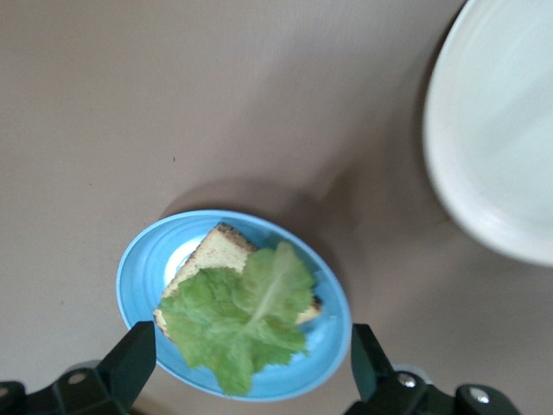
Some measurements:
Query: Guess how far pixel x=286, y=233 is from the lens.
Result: 24 cm
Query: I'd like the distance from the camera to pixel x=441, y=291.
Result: 26 cm
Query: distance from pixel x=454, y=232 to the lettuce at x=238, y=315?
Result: 17 cm
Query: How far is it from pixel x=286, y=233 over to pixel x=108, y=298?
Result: 21 cm
